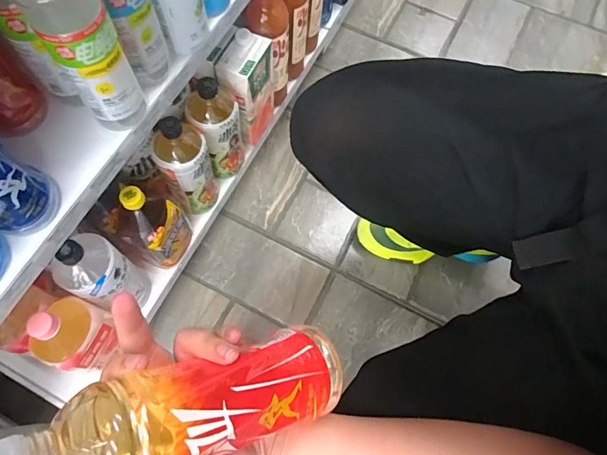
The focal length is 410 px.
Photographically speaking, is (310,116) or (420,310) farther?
(420,310)

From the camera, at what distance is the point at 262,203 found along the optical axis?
2.892 feet

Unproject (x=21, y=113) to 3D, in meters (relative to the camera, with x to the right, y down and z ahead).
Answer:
(-0.316, -0.127, 0.443)

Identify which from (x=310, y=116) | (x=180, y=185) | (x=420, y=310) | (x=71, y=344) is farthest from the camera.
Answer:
(x=420, y=310)

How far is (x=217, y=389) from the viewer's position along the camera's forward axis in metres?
0.25

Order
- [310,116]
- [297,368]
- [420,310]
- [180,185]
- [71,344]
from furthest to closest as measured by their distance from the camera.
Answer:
[420,310], [180,185], [71,344], [310,116], [297,368]

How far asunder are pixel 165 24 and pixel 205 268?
0.48 metres

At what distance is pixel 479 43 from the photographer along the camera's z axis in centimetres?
107.7

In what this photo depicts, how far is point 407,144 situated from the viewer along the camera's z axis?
1.357ft

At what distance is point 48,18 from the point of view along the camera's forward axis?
0.33 meters

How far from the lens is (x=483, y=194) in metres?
0.43

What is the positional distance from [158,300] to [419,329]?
49.4cm

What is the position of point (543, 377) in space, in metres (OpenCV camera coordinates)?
(0.229, 0.144, 0.402)

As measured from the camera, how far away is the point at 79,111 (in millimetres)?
475

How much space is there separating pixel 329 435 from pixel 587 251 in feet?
0.95

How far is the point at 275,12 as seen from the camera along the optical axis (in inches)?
26.49

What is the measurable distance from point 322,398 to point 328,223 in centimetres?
59.7

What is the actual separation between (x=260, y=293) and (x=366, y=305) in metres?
0.21

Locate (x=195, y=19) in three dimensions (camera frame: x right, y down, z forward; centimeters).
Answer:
(-12.6, -24.3, 47.4)

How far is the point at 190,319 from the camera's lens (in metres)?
0.78

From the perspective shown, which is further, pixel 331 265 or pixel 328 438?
pixel 331 265

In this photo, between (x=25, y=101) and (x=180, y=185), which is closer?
(x=25, y=101)

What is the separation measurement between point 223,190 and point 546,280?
549 mm
